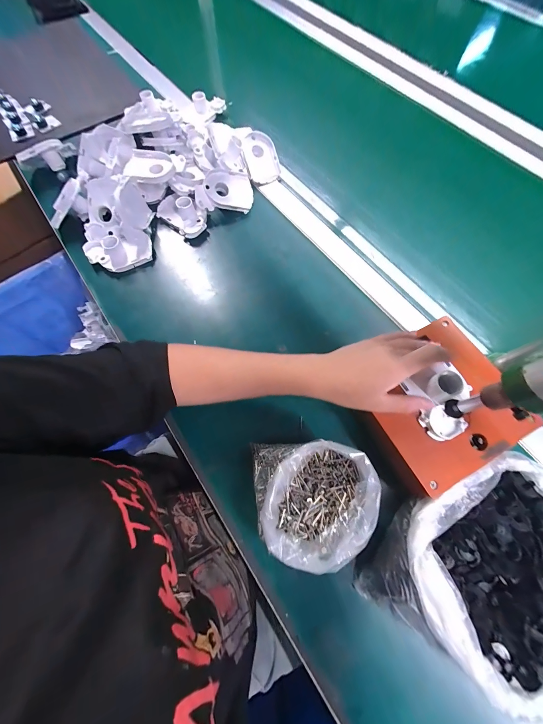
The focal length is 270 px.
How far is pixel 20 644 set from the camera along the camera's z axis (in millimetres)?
141

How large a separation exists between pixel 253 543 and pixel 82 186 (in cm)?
58.7

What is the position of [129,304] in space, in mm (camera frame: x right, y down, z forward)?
(-227, -92, 437)

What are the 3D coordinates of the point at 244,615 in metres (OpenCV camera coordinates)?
(-0.027, 0.258, 0.279)

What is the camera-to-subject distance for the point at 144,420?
30.0cm

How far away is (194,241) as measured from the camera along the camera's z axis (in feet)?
1.547

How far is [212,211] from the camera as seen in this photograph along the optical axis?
0.477m

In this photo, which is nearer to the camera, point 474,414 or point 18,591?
point 18,591

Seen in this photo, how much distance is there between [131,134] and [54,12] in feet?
1.897

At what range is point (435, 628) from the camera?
240mm

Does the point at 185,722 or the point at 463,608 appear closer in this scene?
the point at 185,722

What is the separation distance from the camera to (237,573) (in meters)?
0.314

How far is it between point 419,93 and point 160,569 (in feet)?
4.289

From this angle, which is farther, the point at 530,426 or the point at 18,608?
the point at 530,426

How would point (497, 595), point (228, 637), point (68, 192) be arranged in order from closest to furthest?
point (228, 637) → point (497, 595) → point (68, 192)

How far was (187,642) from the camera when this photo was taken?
7.36 inches

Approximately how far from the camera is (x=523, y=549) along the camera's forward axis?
10.59 inches

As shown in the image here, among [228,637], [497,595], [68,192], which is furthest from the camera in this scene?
[68,192]

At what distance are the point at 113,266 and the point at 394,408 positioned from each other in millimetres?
460

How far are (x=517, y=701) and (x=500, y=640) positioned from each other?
0.122 ft

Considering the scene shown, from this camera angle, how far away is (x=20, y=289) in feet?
2.089

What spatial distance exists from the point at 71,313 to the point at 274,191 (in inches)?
23.71

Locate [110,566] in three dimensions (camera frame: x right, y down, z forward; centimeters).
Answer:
(-10.6, 13.5, 18.1)
